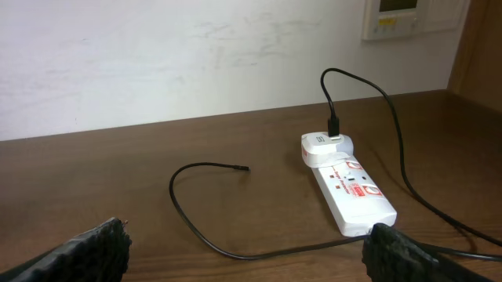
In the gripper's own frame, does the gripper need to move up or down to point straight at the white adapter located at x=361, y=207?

Down.

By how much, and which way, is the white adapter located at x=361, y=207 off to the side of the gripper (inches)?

Right by 5 inches.

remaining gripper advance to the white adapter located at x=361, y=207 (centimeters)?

16 centimeters.

